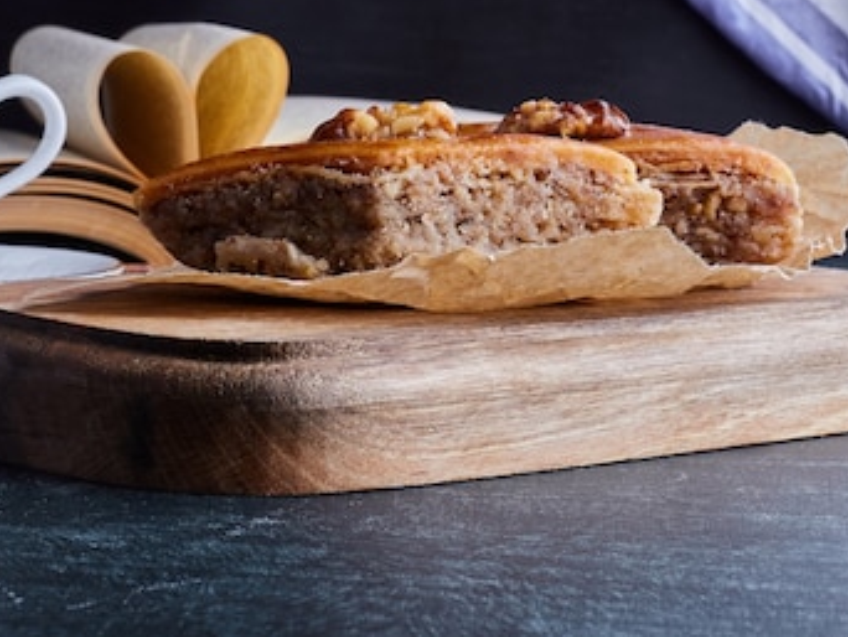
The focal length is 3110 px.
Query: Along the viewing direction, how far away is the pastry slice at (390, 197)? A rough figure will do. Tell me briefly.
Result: Seen from the camera, the pastry slice at (390, 197) lies at a depth of 64 centimeters.
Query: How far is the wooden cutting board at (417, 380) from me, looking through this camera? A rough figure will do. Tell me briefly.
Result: In camera coordinates, the wooden cutting board at (417, 380) has a depth of 58 centimeters.
